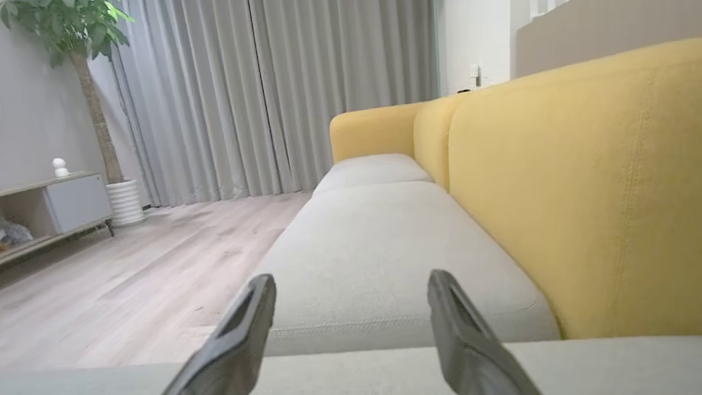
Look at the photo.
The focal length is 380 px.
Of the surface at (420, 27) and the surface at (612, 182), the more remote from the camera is the surface at (420, 27).
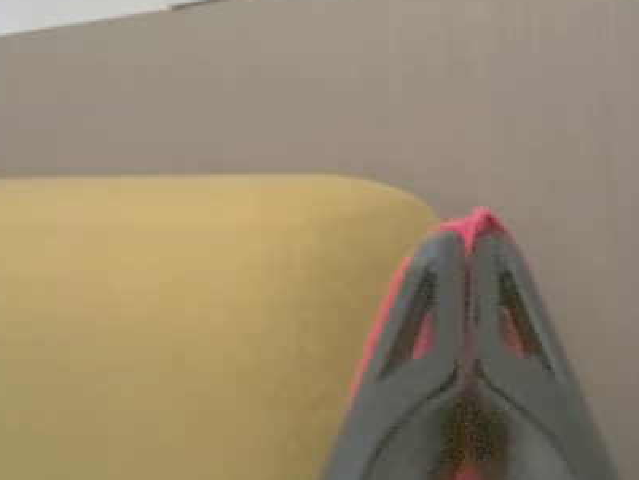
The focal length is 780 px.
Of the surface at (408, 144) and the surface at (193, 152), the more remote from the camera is the surface at (193, 152).
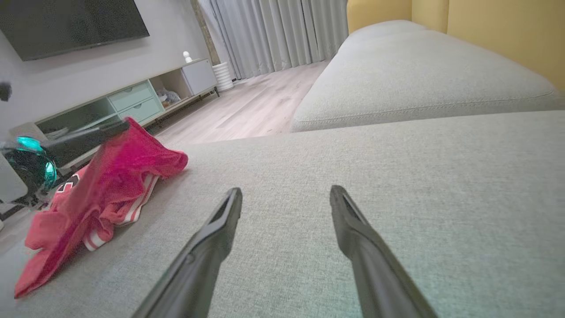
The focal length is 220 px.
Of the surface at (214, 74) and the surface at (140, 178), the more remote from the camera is the surface at (214, 74).
